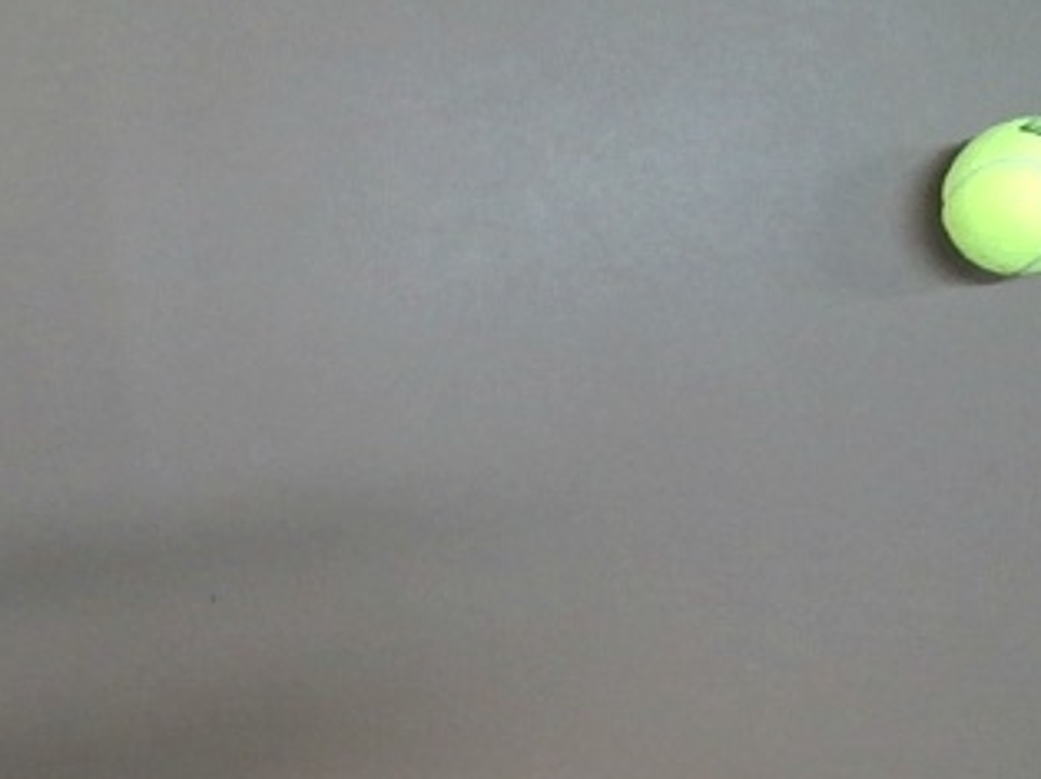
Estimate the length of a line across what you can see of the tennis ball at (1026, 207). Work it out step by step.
Real size ≈ 6.6 cm
Edge pixels: (1026, 117), (1026, 273)
Size in pixels = 273 − 117 = 156 px
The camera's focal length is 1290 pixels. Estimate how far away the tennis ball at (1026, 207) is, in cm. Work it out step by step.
Distance from the camera = focal length × real size ÷ size in pixels = 1290 × 6.6 ÷ 156 = 54.6 cm
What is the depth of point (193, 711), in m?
0.651
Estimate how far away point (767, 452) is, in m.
0.622
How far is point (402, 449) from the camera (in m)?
0.624
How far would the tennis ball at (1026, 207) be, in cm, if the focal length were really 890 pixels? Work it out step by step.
Distance from the camera = focal length × real size ÷ size in pixels = 890 × 6.6 ÷ 156 = 37.7 cm
